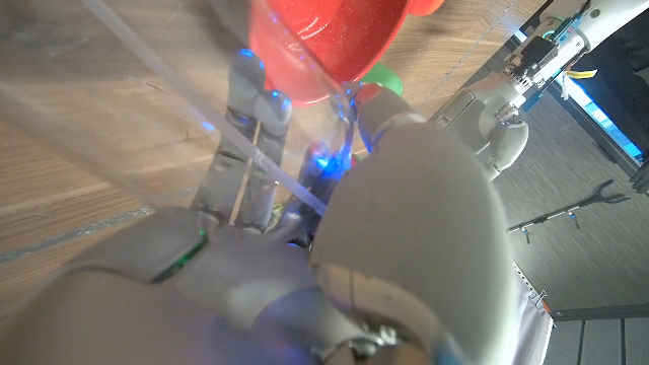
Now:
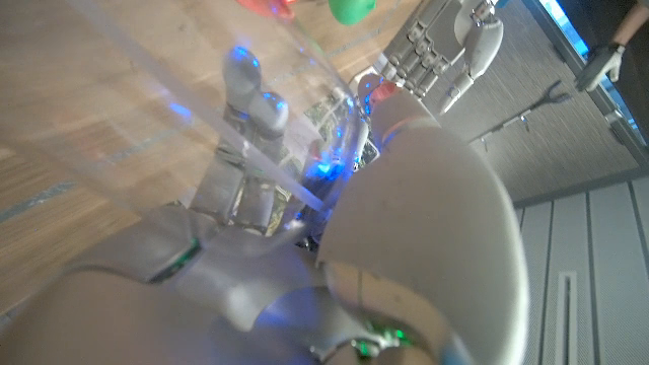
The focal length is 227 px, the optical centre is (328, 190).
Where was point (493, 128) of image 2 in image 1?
[535, 219]
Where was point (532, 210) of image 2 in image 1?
[596, 324]
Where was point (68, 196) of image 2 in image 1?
[109, 229]
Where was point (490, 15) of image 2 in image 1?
[514, 116]
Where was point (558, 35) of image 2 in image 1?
[603, 136]
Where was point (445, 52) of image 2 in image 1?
[470, 144]
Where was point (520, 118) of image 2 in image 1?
[568, 213]
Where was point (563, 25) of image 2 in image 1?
[607, 127]
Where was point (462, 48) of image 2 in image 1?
[488, 141]
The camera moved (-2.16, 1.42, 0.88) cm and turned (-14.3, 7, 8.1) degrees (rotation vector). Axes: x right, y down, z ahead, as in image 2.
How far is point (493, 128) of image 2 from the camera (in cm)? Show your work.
In image 1: (535, 219)
Lens distortion: small
Without the rotation = (535, 219) rotated by (14.3, -7, -8.1) degrees = (490, 137)
Shift in y = 137 - 128 = 9 px, too small to triangulate
Depth by eye ~ 196.1 cm
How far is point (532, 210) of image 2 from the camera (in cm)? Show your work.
In image 1: (596, 324)
Lens distortion: small, but non-square pixels can throw off triangulation
Depth by eye ~ 203.9 cm
